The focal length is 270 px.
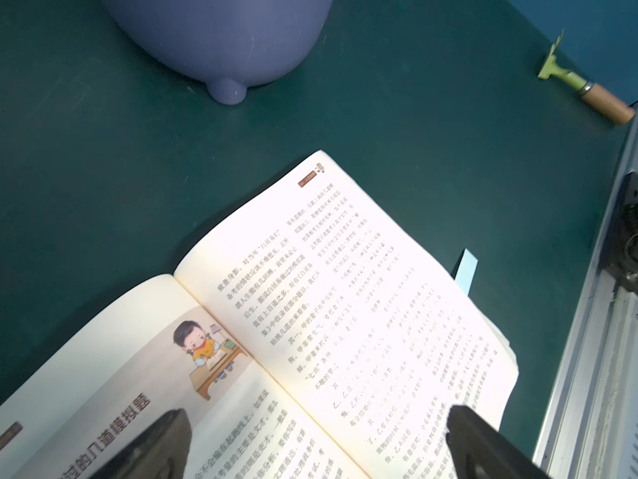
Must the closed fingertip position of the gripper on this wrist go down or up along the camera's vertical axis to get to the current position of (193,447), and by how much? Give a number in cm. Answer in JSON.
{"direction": "down", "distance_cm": 5.7}

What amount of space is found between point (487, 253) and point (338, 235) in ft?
0.56

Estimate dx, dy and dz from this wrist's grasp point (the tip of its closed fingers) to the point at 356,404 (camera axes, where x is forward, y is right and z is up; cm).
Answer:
(8.6, 2.5, -5.2)

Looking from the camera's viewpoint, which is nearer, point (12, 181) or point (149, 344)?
point (149, 344)

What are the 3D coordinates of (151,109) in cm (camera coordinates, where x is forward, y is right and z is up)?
(22.1, -13.7, 9.8)

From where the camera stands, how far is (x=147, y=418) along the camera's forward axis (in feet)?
0.47

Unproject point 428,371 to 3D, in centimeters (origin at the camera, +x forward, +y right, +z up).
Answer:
(20.6, 8.5, -9.7)

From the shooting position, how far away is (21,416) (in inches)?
5.34

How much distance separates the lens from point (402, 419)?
187 millimetres

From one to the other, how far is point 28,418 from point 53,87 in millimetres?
213

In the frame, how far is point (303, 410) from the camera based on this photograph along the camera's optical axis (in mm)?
169

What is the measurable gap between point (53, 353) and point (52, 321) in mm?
18

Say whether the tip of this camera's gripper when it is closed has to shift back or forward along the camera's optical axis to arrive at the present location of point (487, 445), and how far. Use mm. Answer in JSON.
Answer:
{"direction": "back", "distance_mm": 25}

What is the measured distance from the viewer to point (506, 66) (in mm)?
398

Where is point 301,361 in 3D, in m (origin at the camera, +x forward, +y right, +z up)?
(0.178, -0.012, -0.077)

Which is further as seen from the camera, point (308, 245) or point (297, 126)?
point (297, 126)

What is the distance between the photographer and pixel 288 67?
23.1 centimetres

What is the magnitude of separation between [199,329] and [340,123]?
21.6cm

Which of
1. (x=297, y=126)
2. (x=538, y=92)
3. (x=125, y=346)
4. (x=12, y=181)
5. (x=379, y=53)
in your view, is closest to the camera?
(x=125, y=346)

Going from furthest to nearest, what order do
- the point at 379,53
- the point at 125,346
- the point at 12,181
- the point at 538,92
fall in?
the point at 538,92 → the point at 379,53 → the point at 12,181 → the point at 125,346

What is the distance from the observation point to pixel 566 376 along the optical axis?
26.2 centimetres

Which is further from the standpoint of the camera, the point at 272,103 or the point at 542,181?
the point at 542,181

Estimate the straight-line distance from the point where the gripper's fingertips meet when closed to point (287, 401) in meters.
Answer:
0.09

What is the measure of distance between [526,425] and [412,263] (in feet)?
0.56

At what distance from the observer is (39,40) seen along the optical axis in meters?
0.21

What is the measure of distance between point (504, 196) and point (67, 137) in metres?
0.41

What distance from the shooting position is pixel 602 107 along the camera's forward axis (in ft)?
1.38
